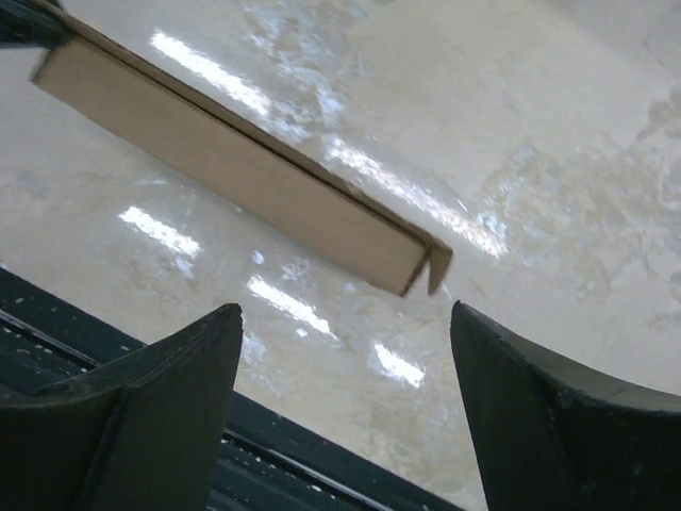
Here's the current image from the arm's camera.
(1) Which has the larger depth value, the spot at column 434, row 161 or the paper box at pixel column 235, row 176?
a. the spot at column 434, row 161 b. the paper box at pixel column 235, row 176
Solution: a. the spot at column 434, row 161
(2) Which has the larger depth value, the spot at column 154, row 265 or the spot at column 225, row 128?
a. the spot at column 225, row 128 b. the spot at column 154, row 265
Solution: b. the spot at column 154, row 265
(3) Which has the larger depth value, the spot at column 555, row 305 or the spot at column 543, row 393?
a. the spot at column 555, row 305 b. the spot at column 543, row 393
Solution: a. the spot at column 555, row 305
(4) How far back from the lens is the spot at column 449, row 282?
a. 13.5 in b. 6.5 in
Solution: a. 13.5 in
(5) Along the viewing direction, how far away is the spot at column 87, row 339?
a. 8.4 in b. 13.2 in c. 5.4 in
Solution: b. 13.2 in
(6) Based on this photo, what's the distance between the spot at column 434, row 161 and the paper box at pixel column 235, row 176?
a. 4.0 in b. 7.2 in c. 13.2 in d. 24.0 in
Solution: b. 7.2 in
